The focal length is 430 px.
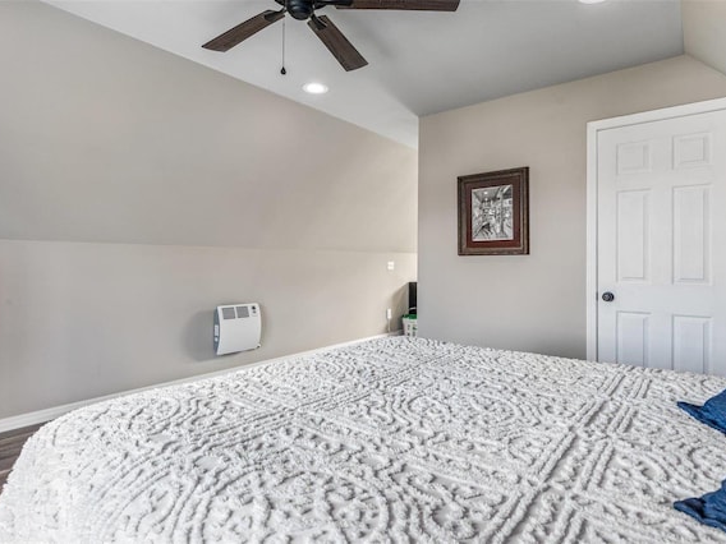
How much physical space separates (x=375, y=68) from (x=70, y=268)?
256 cm

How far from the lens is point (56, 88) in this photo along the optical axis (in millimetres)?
2385

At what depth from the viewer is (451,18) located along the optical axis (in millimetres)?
2275

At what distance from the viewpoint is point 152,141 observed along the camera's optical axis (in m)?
2.93

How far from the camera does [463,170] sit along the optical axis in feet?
11.9

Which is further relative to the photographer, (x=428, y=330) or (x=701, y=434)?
(x=428, y=330)

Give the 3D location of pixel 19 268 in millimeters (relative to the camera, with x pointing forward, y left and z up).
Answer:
(2783, 2274, 21)

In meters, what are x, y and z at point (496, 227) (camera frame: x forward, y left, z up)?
(3.45, -1.08, 0.36)

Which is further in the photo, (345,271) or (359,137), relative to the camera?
(345,271)

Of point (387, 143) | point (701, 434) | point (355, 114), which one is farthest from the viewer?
point (387, 143)

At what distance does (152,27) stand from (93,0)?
0.30m

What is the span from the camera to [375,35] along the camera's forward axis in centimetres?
244

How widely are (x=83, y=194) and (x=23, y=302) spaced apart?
814mm

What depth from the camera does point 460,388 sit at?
1.51m

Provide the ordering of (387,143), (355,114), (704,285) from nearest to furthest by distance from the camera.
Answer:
(704,285), (355,114), (387,143)

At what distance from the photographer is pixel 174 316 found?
3.59 meters

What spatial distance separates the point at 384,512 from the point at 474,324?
2988 millimetres

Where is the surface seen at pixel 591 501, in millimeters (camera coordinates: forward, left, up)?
(790, -419, -422)

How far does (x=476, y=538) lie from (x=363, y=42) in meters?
2.57

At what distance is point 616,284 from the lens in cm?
297

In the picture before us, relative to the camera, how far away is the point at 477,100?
3449 mm

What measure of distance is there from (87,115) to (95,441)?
7.52 ft

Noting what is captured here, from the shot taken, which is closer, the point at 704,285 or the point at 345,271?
the point at 704,285
